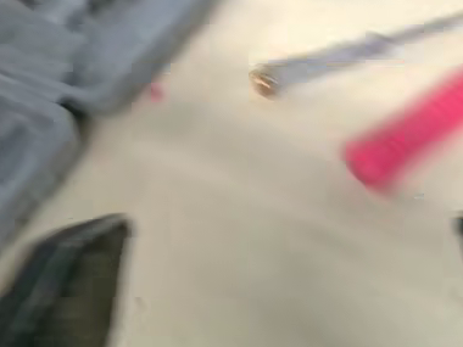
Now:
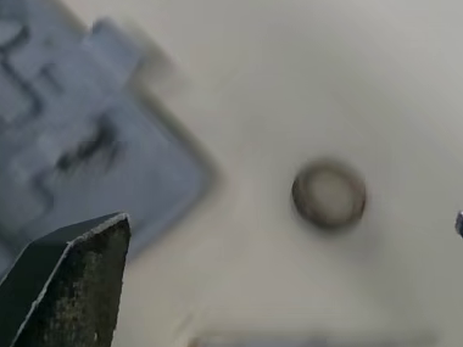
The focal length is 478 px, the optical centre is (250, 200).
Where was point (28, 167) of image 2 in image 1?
[61, 15]
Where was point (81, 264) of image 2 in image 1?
on the gripper
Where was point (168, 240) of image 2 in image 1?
[203, 20]
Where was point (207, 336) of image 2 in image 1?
[270, 69]
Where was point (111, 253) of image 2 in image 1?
on the gripper
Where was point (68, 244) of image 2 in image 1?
on the gripper
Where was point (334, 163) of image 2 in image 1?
out of view
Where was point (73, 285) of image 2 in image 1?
on the gripper
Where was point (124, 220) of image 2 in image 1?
on the gripper
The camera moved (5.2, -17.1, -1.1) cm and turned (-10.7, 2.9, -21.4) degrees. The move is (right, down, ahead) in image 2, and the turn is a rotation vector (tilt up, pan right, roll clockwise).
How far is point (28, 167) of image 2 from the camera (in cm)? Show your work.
Match in image 1: (61, 15)
Lens distortion: small
Corrected for the turn = (61, 15) rotated by (10.7, -2.9, 21.4) degrees = (120, -172)
Shift in y = -172 - 167 = -339 px
Pixels from centre = -172 - 200 = -372 px
Depth = (focal length * move down - pixels from centre * move ahead) / shift = (478 * (-17.1) - (-372) * (-1.1)) / (-339) = (-8173.8 - 409.2) / (-339) = -8583 / (-339) = 25.3 cm
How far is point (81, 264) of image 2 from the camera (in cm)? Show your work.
Match in image 1: it moves with the camera, so can't triangulate
Estimated depth ~ 7.4 cm
